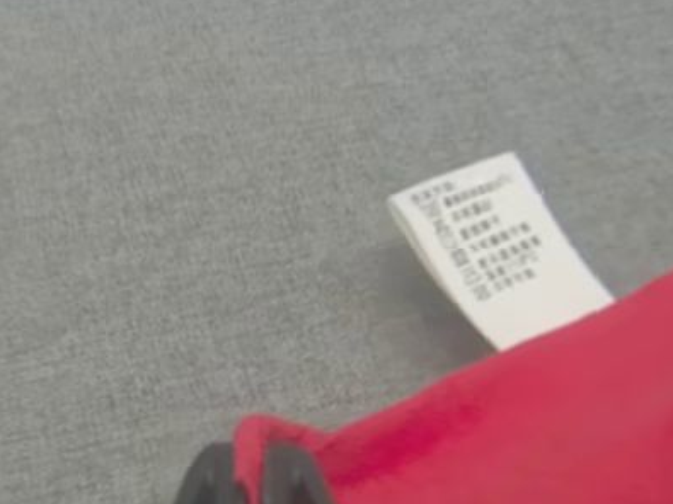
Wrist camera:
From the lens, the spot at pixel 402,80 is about 19.9 cm away.
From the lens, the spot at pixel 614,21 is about 21.7 cm away.
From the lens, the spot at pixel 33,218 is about 16.5 cm away.
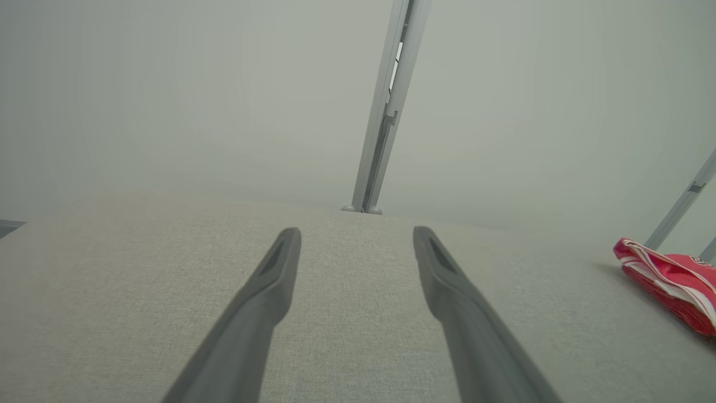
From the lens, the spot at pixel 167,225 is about 35.8 cm away.
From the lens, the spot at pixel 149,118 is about 65.9 cm away.
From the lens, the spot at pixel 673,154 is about 81.7 cm away.
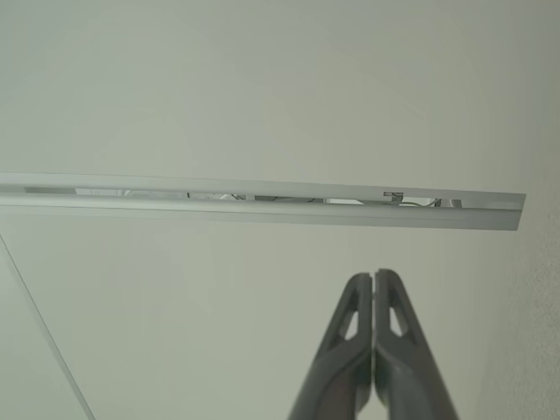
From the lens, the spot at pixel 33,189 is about 89.8 cm away.
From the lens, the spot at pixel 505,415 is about 37.2 cm away.
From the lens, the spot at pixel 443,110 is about 65.7 cm away.
